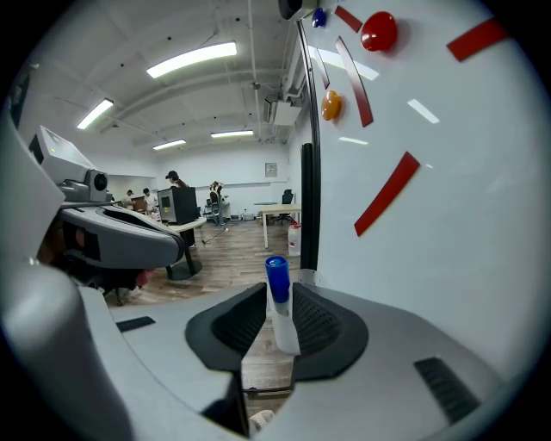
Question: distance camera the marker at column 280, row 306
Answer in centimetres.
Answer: 10.4 centimetres.

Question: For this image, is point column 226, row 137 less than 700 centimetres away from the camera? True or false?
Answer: True.

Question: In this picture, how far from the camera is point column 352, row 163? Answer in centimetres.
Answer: 9.0 centimetres.

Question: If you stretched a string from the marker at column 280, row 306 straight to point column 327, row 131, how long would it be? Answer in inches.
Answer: Close to 7.1 inches.

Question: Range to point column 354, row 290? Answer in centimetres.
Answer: Estimated at 9.2 centimetres.

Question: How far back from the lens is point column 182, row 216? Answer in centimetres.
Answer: Depth: 150.0 centimetres.

